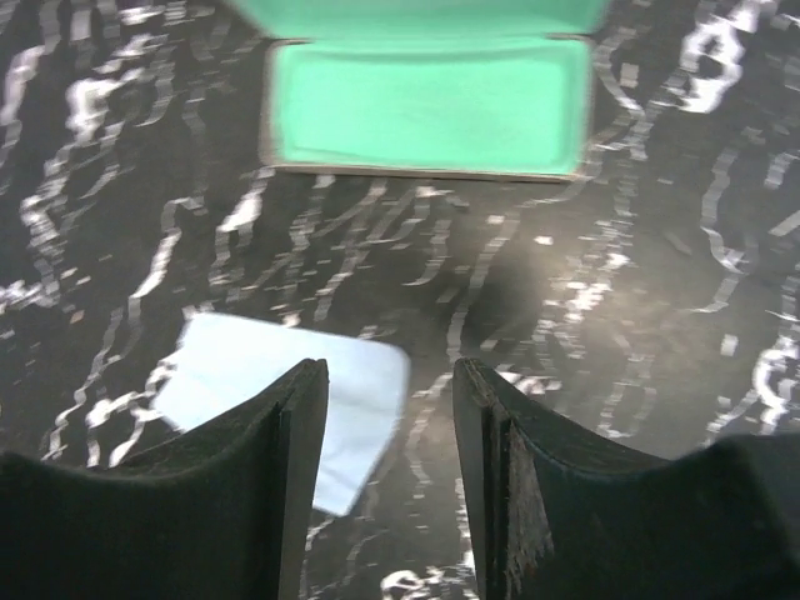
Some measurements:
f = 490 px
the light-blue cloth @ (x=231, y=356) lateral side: left
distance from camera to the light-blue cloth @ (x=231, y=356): 29.4 centimetres
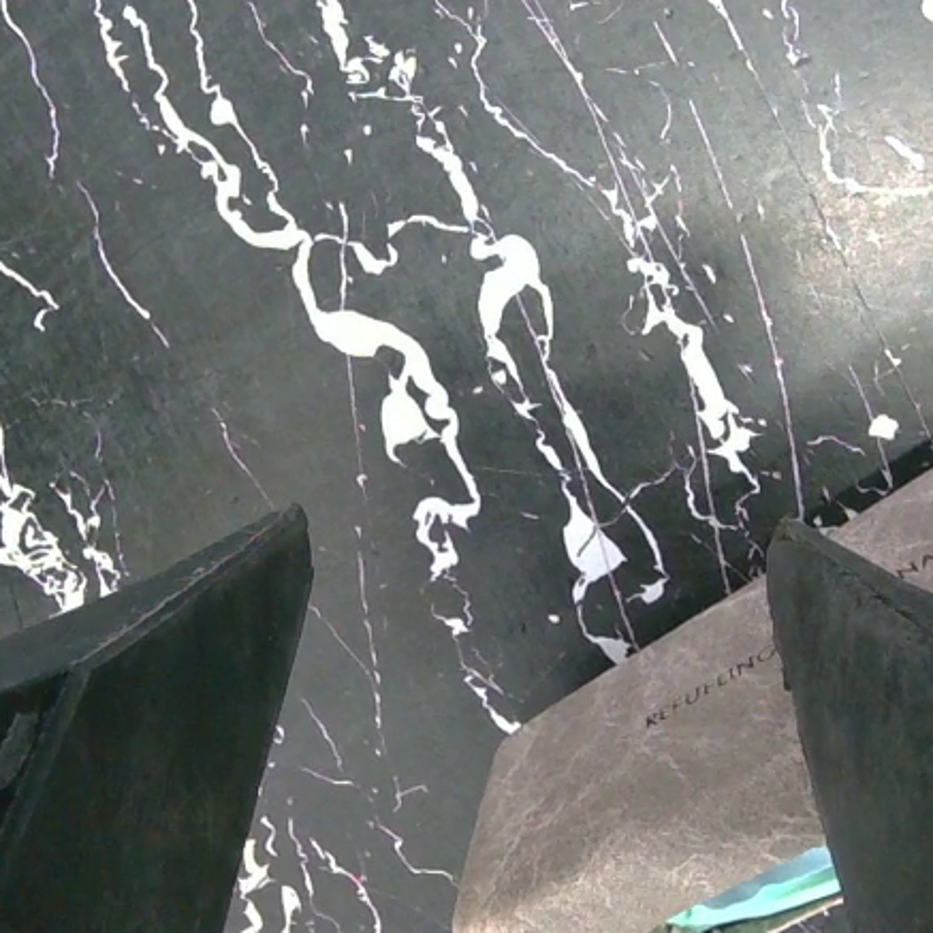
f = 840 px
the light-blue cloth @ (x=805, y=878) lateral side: right
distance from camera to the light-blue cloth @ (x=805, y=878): 14.6 centimetres
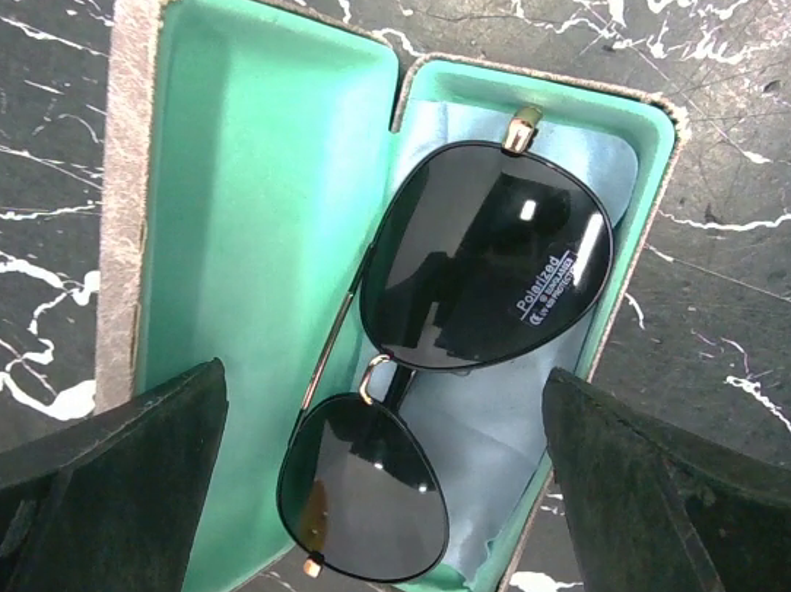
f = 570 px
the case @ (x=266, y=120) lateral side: left
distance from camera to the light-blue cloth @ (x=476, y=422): 16.5 centimetres
